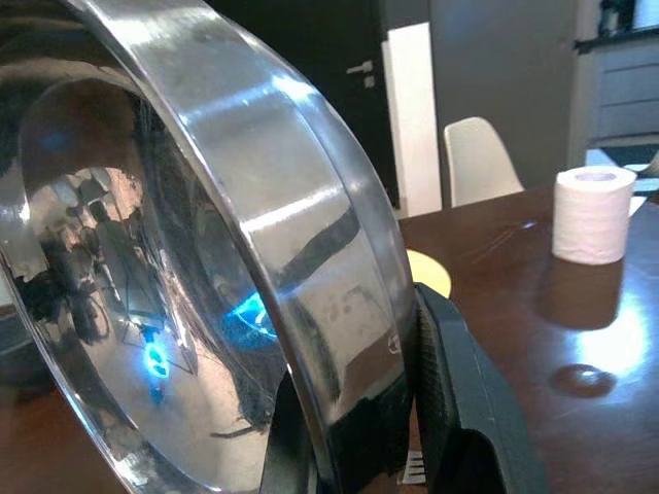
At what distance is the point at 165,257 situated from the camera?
0.165 meters

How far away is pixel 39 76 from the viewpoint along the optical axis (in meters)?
0.118

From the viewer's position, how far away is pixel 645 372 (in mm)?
306

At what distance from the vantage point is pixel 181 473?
167 mm

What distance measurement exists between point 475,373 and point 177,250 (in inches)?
4.96

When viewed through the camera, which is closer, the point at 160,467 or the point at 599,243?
the point at 160,467

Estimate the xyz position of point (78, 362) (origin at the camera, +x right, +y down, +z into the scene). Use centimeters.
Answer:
(-11.6, 5.6, 18.7)

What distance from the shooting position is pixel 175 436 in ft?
0.572

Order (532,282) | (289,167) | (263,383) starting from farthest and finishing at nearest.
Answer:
1. (532,282)
2. (263,383)
3. (289,167)

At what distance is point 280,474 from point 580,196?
48.7cm

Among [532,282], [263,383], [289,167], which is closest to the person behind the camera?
[289,167]

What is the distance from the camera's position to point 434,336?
7.5 centimetres

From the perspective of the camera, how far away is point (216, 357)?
0.545 feet

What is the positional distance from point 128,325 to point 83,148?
0.081 meters

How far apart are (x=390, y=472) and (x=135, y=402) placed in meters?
0.151

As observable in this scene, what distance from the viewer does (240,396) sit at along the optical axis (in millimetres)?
161

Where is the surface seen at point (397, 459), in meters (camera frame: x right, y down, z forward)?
(0.012, 0.040, 0.075)

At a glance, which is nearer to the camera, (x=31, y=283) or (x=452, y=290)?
(x=31, y=283)

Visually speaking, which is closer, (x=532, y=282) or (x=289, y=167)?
(x=289, y=167)

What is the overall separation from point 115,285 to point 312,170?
147 mm

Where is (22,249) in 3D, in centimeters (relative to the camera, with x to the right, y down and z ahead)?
(-13.0, 0.4, 17.1)

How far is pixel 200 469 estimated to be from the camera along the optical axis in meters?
0.164
